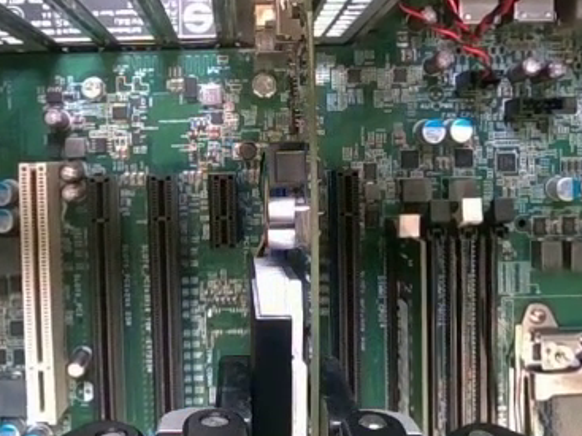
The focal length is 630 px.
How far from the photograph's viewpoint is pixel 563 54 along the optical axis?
8.53 inches

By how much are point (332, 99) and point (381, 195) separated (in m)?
0.037

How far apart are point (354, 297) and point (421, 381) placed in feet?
0.124

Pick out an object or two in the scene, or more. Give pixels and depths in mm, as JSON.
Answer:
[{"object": "motherboard", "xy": [187, 130], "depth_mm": 209}]

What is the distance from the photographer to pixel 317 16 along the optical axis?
0.168 m

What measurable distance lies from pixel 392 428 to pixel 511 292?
0.121 m

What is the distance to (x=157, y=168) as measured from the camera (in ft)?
0.685

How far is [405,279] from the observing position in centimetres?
21.9

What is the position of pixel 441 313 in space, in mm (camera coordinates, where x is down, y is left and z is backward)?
(32, -51, -221)

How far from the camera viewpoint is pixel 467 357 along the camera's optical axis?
0.732ft

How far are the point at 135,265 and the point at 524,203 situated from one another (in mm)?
135

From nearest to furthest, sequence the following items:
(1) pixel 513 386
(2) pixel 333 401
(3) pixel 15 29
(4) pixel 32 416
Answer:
(2) pixel 333 401, (3) pixel 15 29, (4) pixel 32 416, (1) pixel 513 386

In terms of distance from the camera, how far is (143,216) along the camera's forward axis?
21.0 cm

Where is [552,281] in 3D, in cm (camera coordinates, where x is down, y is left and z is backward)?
(2.2, -9.0, -22.5)

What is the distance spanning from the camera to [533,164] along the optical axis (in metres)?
0.220

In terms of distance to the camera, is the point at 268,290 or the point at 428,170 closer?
the point at 268,290

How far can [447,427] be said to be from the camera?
0.745 feet

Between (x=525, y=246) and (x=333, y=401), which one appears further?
(x=525, y=246)
